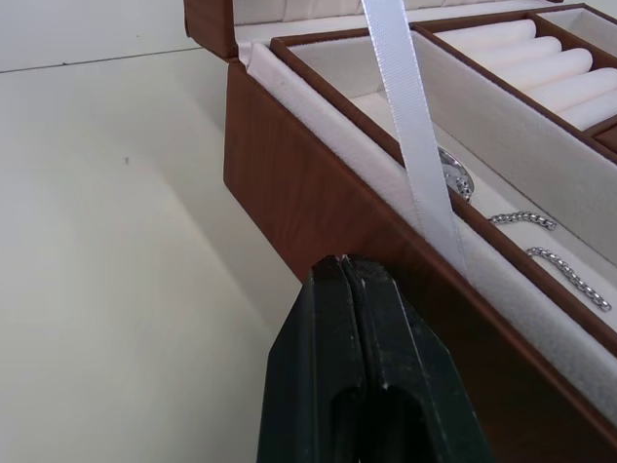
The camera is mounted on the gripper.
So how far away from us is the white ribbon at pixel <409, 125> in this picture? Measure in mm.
~77 millimetres.
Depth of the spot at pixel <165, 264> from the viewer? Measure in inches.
~5.1 inches.
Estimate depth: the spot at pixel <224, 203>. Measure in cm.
~15.1 centimetres.
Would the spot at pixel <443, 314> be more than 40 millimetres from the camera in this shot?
Yes.
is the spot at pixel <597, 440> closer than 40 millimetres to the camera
No.
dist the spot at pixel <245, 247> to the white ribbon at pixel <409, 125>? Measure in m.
~0.081 metres.
